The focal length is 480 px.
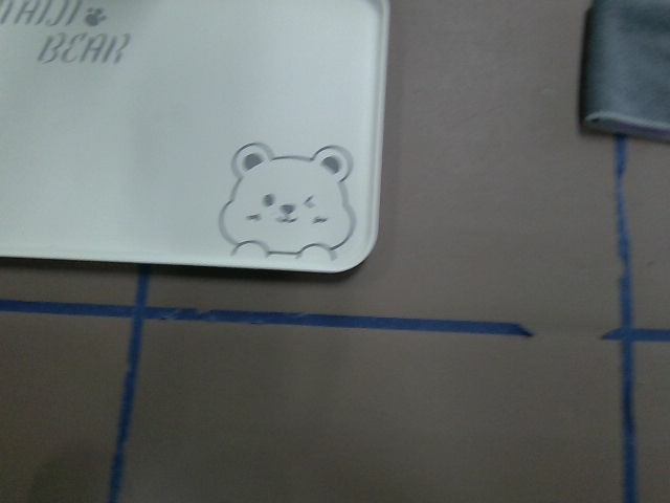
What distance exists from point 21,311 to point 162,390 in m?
0.14

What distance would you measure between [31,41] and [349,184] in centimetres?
32.7

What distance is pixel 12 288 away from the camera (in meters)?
0.41

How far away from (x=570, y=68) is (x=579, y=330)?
0.23 meters

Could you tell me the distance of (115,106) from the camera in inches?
17.06

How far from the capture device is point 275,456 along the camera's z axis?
0.38 m

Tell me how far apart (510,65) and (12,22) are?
18.23 inches

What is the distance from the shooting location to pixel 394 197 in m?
0.41

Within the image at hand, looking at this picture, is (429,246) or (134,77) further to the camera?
(134,77)

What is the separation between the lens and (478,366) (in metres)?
0.39

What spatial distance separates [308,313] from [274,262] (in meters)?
0.05

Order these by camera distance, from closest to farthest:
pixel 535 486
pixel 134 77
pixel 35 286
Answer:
pixel 535 486 < pixel 35 286 < pixel 134 77

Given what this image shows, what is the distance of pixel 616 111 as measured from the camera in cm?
40.4

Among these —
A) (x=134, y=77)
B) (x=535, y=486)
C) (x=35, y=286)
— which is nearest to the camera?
(x=535, y=486)

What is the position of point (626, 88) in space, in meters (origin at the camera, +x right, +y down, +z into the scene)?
(0.245, -0.136, 0.408)

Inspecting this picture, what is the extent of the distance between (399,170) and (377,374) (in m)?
0.17

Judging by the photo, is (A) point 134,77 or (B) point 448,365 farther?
(A) point 134,77

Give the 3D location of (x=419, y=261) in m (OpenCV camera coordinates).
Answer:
(0.069, 0.010, 0.402)

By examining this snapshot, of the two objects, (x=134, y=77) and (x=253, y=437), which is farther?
(x=134, y=77)

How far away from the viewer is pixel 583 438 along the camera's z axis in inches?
14.71

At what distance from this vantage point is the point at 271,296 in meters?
0.40

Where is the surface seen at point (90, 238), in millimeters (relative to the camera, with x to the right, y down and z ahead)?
(-209, -10, 411)

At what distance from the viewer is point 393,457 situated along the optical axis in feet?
1.23
